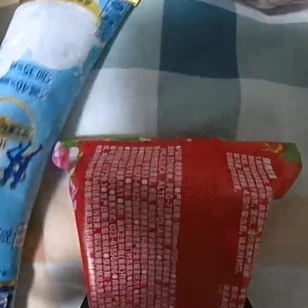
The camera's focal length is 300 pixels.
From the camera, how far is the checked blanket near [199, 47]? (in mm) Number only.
108
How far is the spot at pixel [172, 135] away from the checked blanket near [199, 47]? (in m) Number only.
0.037
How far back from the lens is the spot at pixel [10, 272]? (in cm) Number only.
9.1
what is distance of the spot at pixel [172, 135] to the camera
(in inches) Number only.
4.2
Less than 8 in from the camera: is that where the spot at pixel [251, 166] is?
yes
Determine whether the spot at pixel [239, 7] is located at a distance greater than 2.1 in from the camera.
yes
